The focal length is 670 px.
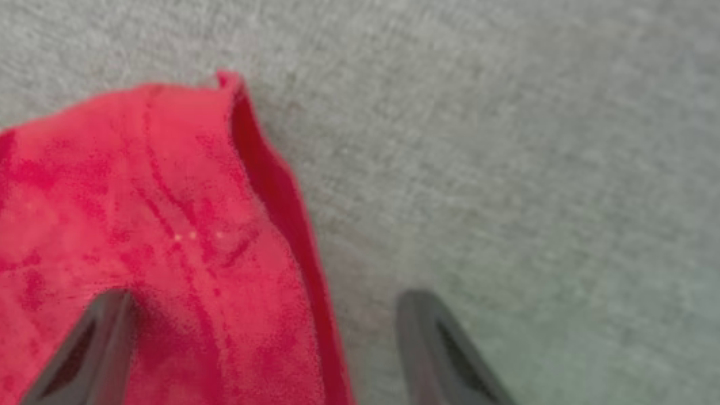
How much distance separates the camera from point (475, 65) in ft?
0.370

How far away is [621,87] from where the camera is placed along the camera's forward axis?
114 mm

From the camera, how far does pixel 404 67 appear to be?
0.112 metres

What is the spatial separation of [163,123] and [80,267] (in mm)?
27

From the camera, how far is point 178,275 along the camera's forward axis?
0.327 ft

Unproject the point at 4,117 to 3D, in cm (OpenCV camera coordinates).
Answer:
(-6.0, -1.5, 10.6)

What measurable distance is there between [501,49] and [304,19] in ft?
0.105

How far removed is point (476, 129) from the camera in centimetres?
11.1

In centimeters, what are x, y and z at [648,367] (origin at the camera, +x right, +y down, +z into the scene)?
(4.4, 2.6, 10.8)

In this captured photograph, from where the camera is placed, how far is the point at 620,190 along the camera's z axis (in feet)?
0.366

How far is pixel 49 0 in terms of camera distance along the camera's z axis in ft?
0.359

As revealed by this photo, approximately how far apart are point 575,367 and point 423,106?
0.156 feet

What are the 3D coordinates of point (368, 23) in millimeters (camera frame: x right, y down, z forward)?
(1, -29, 113)

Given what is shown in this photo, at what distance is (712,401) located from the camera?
10.8cm

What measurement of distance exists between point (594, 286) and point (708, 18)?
0.156ft

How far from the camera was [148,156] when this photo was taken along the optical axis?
98 mm

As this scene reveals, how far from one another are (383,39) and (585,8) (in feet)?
0.107

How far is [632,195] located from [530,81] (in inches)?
0.94
